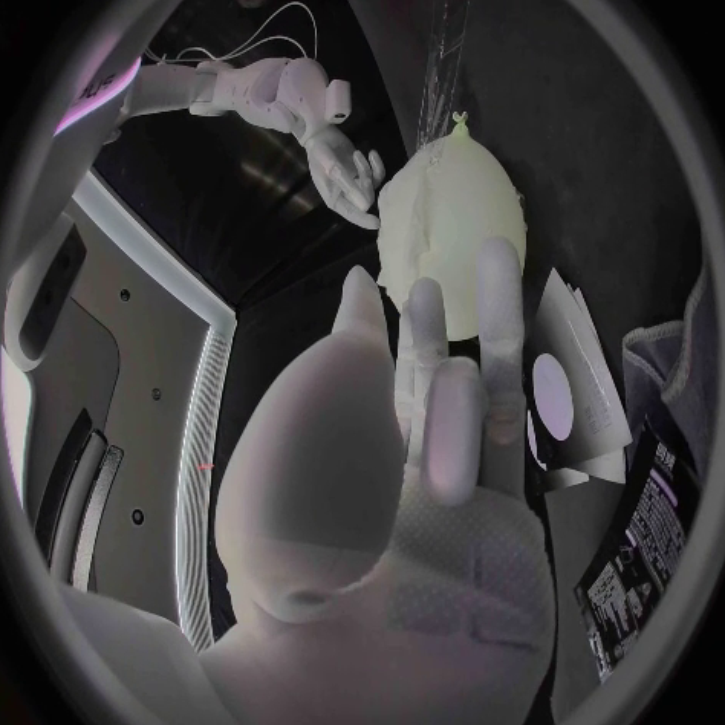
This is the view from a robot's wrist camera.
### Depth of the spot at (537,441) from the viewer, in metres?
Approximately 0.216 m.

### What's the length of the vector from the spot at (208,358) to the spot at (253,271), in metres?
It's about 0.678 m.

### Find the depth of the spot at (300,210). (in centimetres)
Approximately 117.3 cm.

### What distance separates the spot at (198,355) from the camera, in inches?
That's 53.0 in.

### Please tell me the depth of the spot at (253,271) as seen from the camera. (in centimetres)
About 144.0 cm from the camera.

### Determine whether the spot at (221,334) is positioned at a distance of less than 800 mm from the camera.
No

